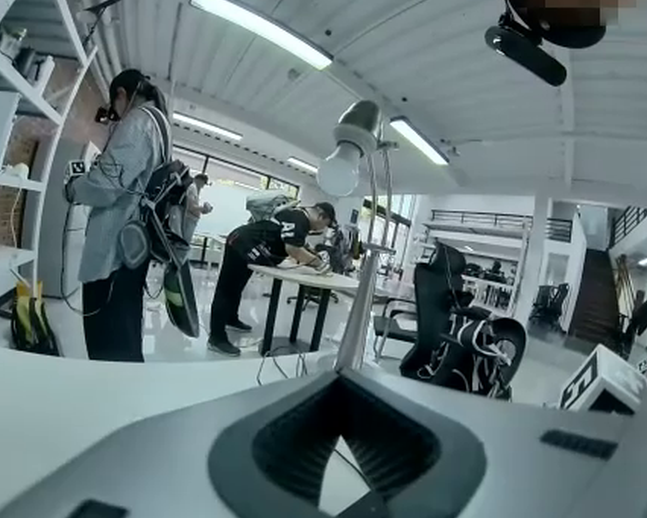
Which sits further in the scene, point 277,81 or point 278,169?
point 278,169

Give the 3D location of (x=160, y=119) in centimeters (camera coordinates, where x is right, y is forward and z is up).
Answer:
(-60.8, 67.7, 51.1)

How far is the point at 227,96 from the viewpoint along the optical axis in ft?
9.59

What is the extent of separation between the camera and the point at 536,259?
2.80 m

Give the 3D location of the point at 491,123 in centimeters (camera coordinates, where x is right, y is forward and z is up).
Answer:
(205.6, 218.2, 169.6)

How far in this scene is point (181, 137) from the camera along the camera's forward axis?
161.46 inches

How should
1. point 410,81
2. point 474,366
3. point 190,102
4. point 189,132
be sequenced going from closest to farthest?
point 474,366, point 410,81, point 190,102, point 189,132

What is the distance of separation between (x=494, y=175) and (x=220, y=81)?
4.68 meters

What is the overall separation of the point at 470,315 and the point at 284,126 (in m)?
4.01

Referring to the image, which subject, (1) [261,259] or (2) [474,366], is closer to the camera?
(2) [474,366]

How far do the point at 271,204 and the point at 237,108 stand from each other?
265.1cm

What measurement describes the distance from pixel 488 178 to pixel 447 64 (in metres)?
2.76

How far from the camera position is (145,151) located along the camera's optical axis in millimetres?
641

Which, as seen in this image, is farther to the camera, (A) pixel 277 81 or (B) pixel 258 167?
(B) pixel 258 167

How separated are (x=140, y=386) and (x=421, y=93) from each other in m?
3.10

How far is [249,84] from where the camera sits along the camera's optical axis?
2.59 m

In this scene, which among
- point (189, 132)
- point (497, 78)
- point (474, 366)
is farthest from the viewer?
point (189, 132)

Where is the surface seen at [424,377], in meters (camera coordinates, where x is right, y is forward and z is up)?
(0.482, 0.976, -0.578)

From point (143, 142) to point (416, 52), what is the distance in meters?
2.31

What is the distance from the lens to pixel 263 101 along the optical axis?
9.712 ft

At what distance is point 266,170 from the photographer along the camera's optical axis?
474.2cm

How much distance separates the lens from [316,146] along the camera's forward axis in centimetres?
419.7

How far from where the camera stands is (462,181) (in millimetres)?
3826
